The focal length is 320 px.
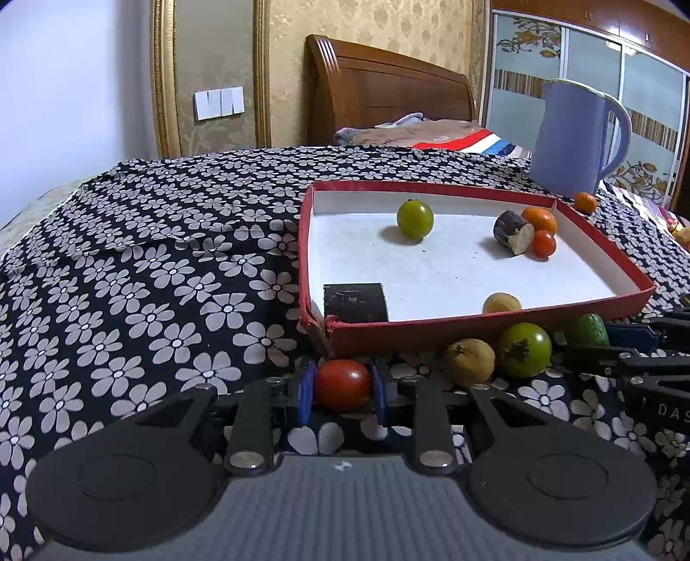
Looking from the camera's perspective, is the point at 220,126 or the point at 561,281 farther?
the point at 220,126

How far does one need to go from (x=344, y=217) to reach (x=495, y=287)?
0.527 feet

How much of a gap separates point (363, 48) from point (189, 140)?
36.74 inches

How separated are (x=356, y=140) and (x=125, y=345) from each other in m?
1.095

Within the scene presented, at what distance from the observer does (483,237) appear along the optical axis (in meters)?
0.302

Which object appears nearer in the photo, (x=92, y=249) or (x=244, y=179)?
(x=92, y=249)

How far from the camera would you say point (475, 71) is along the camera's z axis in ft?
7.328

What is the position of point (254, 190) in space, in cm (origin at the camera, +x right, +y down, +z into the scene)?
(-11.2, -12.5, 39.5)

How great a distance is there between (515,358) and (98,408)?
0.767ft

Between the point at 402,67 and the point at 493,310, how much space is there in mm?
1718

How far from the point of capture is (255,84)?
89.3 centimetres

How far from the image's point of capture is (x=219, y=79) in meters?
0.787

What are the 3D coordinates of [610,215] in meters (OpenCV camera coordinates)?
(0.508, -0.134, 0.439)

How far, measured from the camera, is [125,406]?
0.442ft

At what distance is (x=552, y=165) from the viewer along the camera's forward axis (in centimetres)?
48.7

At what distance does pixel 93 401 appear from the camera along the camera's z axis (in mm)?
134

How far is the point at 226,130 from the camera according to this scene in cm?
89.4

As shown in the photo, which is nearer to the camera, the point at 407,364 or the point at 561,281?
the point at 407,364

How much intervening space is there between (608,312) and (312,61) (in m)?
1.314

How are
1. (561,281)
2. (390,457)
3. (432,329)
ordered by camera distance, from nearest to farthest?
(390,457) < (432,329) < (561,281)

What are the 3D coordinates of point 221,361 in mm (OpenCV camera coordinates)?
(-68, 42, 171)

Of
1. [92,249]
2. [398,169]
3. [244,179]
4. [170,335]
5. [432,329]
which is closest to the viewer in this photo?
[432,329]

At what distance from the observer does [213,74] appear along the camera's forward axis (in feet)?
2.505
